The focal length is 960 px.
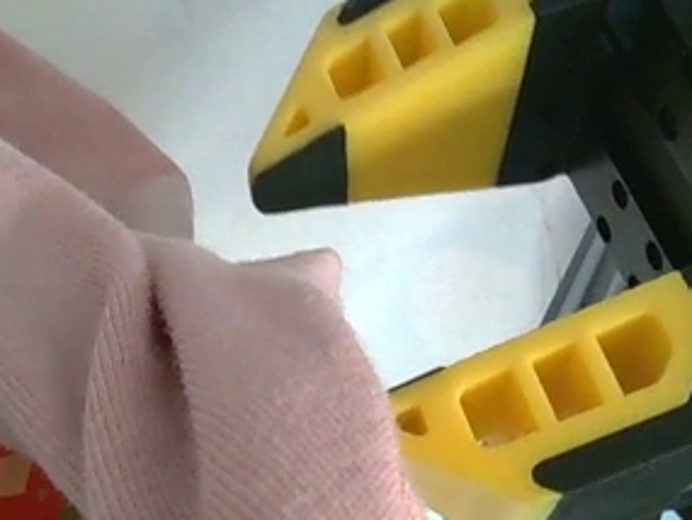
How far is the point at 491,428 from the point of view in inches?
6.17

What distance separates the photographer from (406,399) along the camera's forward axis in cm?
15.2

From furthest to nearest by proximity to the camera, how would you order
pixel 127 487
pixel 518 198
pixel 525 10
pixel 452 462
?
pixel 518 198 > pixel 525 10 > pixel 452 462 > pixel 127 487

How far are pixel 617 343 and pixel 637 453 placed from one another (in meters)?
0.02

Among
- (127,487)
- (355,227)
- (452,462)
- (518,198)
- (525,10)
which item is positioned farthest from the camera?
(518,198)

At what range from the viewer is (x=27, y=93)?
280mm

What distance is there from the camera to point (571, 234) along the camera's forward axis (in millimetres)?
503

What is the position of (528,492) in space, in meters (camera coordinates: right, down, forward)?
(0.027, 0.034, 0.142)

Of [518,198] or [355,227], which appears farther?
[518,198]

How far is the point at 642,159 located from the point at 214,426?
148 millimetres

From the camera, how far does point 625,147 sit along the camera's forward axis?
20.1cm

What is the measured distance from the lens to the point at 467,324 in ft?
1.40

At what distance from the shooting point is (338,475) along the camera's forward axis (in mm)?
68

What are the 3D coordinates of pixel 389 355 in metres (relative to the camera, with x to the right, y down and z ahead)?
(0.018, 0.039, 0.390)

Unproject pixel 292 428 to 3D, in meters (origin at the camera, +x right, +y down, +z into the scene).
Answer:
(-0.004, 0.012, 0.070)

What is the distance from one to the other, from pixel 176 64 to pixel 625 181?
0.21 m

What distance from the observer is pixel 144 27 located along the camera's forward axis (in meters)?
0.35

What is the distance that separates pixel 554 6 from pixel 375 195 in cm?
5.4

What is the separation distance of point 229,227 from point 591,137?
17.5 cm

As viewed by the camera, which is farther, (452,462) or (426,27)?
(426,27)

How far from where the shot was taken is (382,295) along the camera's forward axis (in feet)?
1.30

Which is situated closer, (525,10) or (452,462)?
(452,462)

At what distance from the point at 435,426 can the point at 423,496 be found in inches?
0.60
